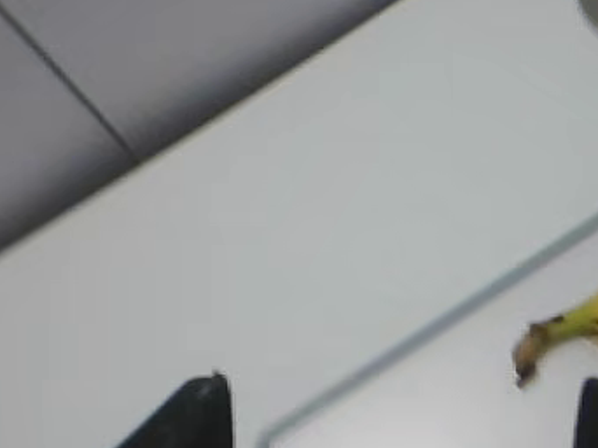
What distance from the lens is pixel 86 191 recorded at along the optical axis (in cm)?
55.5

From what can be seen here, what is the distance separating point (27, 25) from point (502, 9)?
0.266m

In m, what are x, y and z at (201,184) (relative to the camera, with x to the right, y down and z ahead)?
(-0.057, -0.024, 0.519)

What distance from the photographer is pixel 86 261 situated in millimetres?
521

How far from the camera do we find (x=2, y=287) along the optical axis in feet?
1.748

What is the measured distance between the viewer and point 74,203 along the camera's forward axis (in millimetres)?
557

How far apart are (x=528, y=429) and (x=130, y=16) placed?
30.1 cm

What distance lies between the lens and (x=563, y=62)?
1.552 feet

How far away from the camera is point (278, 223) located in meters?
0.488

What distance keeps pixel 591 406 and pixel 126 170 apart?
47.9cm

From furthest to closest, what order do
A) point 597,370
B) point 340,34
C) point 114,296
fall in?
point 340,34, point 114,296, point 597,370

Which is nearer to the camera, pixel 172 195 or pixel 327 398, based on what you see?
pixel 327 398

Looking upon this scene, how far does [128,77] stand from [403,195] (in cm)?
17.4

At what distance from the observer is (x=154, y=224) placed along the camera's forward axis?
0.517 m

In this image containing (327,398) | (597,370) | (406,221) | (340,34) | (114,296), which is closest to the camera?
(597,370)

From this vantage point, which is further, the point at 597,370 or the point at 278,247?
the point at 278,247

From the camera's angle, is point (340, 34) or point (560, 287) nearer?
point (560, 287)

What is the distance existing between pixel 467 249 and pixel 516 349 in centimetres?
6.9

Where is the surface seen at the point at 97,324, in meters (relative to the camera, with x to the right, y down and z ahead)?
(-0.112, 0.056, 0.496)

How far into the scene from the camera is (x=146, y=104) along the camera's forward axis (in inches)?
20.81

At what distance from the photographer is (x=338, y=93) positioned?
0.518m

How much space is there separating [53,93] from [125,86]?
3.9 cm

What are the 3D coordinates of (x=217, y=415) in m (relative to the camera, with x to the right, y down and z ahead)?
(-0.010, 0.024, 0.110)
